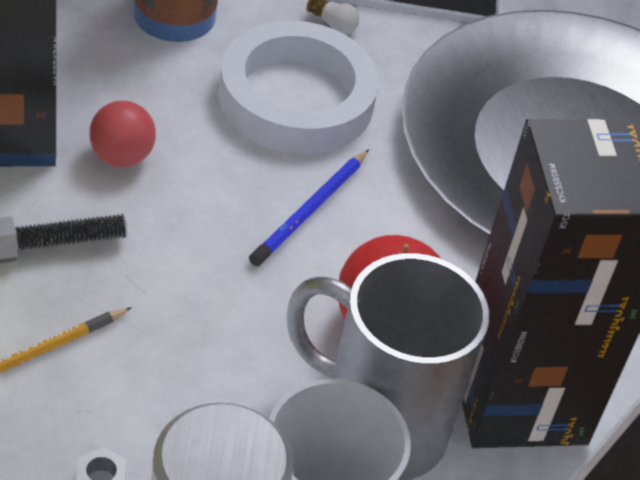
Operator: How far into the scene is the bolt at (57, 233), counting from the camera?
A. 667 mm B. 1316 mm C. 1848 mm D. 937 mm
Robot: D
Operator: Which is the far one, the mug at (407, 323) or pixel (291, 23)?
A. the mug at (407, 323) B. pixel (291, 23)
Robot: B
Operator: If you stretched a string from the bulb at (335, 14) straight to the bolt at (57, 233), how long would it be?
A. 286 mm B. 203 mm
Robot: A
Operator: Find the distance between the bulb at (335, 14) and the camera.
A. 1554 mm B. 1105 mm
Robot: B
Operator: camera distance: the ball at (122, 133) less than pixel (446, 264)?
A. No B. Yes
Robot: A
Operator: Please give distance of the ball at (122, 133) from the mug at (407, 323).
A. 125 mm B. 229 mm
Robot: B
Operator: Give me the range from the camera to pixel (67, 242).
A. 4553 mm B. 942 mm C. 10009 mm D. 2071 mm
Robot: B
